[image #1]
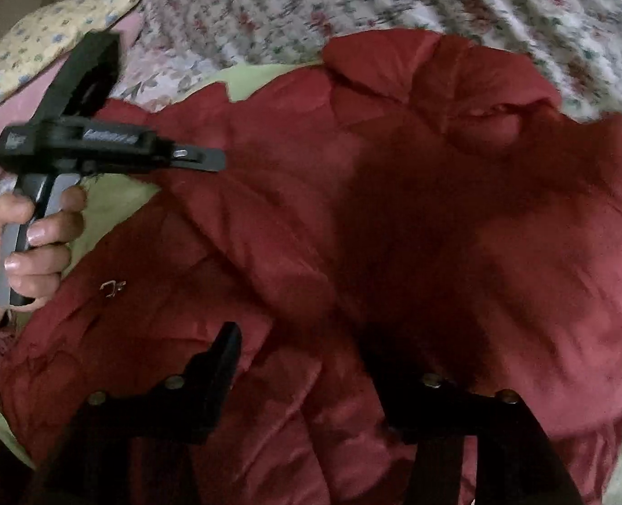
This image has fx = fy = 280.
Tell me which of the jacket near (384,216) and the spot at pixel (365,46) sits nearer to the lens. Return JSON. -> {"result": "jacket near (384,216)"}
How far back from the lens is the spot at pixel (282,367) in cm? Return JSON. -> {"result_cm": 14.9}
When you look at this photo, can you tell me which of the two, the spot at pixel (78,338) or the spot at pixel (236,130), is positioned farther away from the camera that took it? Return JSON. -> {"result": "spot at pixel (236,130)"}
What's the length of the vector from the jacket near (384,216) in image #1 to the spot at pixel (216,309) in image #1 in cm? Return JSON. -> {"result_cm": 13.0}
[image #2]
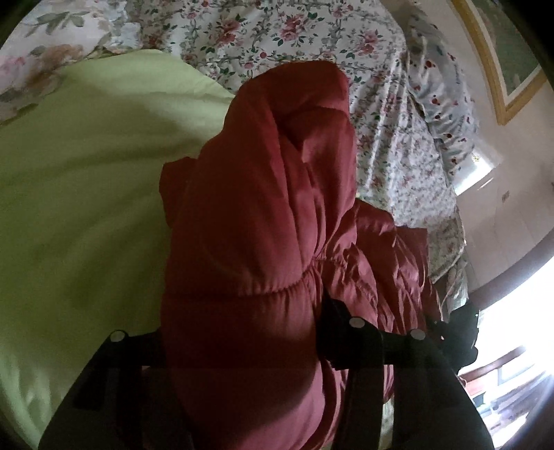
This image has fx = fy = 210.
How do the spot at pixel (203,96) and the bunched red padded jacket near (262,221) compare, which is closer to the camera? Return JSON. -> {"result": "bunched red padded jacket near (262,221)"}
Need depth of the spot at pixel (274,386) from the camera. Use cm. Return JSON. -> {"result_cm": 6.3}
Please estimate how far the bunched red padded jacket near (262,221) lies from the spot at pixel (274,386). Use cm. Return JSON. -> {"result_cm": 6.3}
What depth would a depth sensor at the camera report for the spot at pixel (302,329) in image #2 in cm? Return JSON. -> {"result_cm": 8.0}
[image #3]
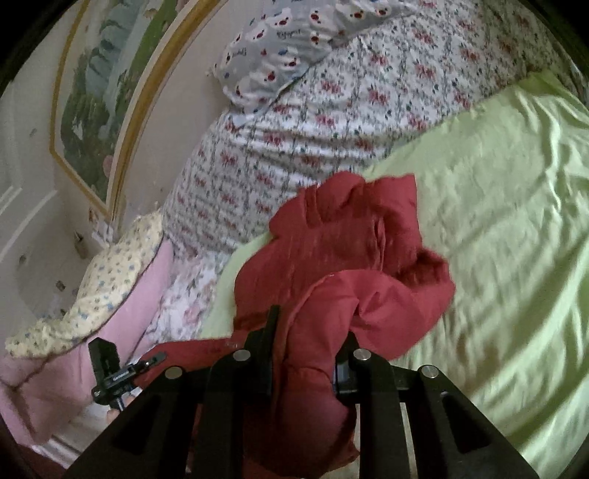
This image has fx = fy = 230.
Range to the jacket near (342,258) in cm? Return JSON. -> {"result_cm": 33.9}
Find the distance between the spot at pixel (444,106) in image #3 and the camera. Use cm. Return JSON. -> {"result_cm": 37.3}
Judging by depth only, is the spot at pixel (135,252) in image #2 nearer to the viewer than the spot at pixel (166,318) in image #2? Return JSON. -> {"result": false}
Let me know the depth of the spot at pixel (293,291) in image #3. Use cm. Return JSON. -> {"result_cm": 38.1}
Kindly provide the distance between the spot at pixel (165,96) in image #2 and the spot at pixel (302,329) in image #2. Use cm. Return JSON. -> {"result_cm": 31.5}
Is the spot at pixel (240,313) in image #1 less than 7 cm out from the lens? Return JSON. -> {"result": false}
